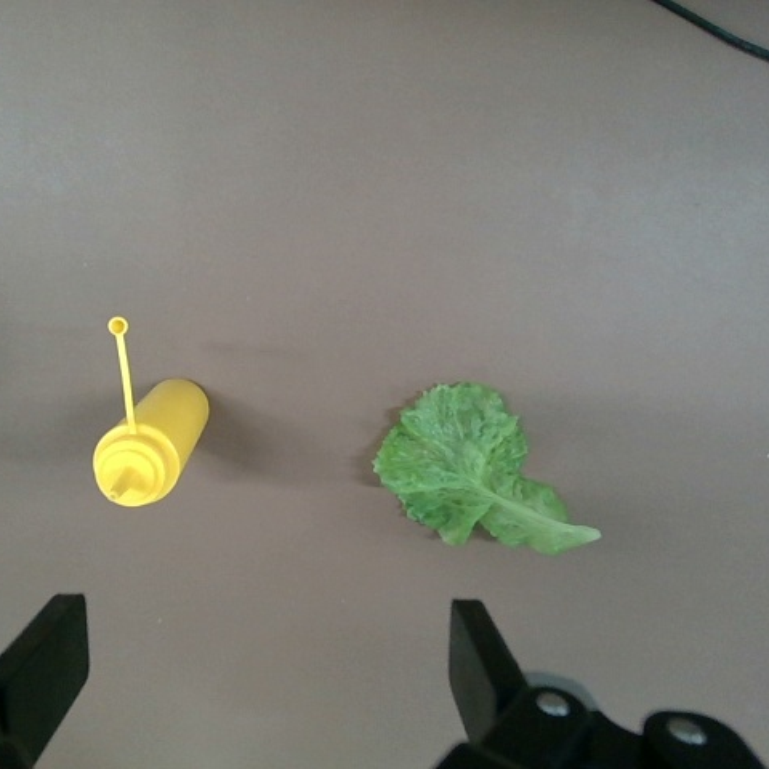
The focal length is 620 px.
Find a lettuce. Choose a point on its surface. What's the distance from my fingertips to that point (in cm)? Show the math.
Where the fingertips would meet: at (274, 612), depth ≈ 16.4 cm
Lettuce: at (450, 457), depth ≈ 46.3 cm
Forward = object depth - fingertip depth = 46.3 - 16.4 = 29.9 cm
Right of the fingertips ≈ 11.2 cm
Down from the fingertips ≈ -0.7 cm
Total distance = √(forward² + right² + down²) = √(29.9² + 11.2² + (-0.7)²) = 31.9 cm
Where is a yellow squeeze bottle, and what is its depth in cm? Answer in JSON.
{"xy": [141, 455], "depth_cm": 32.6}
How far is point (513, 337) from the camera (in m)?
0.464
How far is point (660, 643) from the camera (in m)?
0.517
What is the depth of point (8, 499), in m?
0.492
